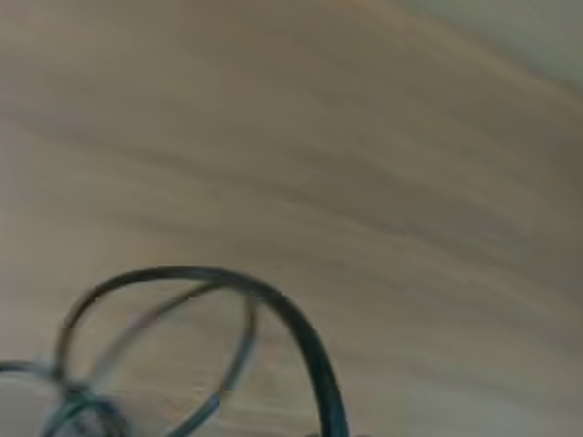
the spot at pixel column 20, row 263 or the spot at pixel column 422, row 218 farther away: the spot at pixel column 422, row 218
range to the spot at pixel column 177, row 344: 0.354 meters
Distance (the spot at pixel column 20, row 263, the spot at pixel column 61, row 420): 0.083 meters
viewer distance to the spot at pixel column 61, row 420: 0.315 meters
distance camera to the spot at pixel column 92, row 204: 0.365 meters
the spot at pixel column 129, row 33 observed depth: 0.419 meters
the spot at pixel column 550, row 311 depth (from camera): 0.493 meters
